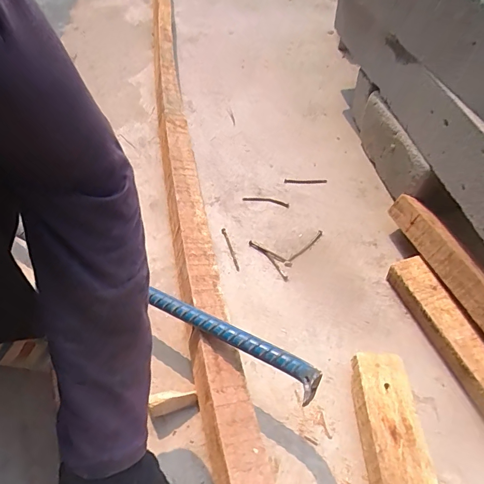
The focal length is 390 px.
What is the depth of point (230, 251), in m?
0.580
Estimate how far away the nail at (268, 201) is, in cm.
64.3
